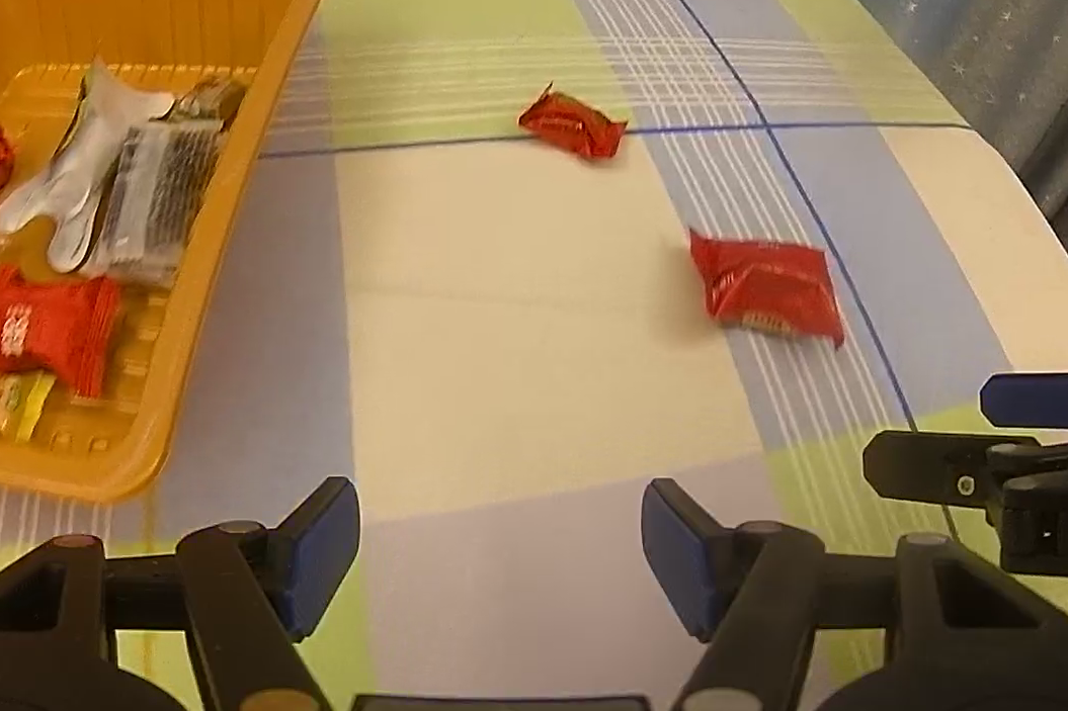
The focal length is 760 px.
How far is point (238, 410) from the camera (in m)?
0.25
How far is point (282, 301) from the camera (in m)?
0.28
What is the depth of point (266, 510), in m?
0.23
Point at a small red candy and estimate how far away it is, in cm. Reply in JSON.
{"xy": [771, 287], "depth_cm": 27.3}
